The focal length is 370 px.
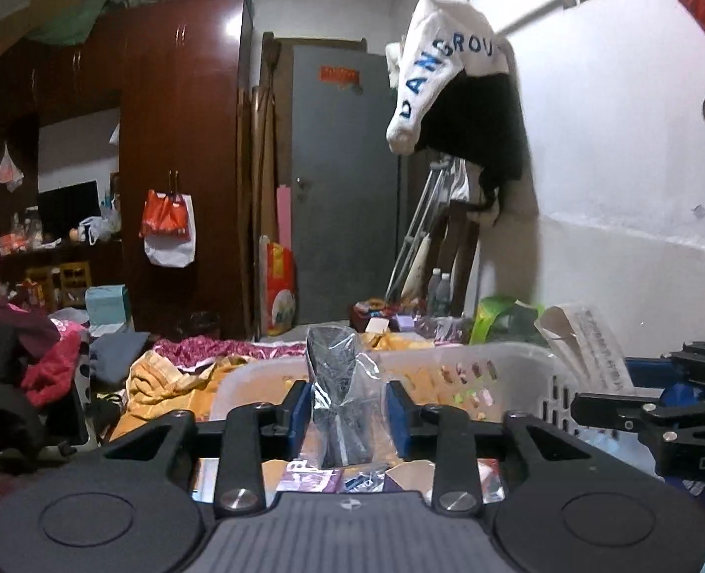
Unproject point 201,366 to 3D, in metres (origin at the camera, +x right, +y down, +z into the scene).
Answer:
(-0.444, 0.231, 1.006)

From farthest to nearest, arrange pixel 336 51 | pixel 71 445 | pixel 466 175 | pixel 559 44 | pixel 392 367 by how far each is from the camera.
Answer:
pixel 336 51 > pixel 466 175 > pixel 559 44 > pixel 71 445 > pixel 392 367

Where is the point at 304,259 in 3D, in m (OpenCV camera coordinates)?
(-0.334, -0.186, 2.575)

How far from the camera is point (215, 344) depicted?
1.10 m

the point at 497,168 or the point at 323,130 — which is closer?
the point at 497,168

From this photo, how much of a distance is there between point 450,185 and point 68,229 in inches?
99.36

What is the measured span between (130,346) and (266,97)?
2.00 m

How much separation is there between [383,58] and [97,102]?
6.819 feet

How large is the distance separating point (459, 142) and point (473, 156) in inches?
2.57

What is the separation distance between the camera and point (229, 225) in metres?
2.12

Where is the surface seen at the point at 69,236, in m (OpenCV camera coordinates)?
(-1.950, -0.374, 1.996)

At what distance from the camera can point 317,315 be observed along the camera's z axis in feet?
8.77

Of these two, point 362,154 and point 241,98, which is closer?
point 241,98

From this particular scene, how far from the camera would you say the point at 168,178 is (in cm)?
197.9

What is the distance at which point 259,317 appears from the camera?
245.3 centimetres

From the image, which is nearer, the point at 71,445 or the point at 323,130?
the point at 71,445

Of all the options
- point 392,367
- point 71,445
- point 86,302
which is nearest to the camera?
point 392,367

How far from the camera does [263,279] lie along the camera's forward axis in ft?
7.88

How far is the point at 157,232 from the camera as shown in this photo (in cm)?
197.7

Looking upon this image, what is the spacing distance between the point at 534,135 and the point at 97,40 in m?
2.60

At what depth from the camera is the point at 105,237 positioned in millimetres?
2021

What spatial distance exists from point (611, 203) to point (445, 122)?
1.795 ft

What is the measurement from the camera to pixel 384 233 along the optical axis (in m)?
2.65
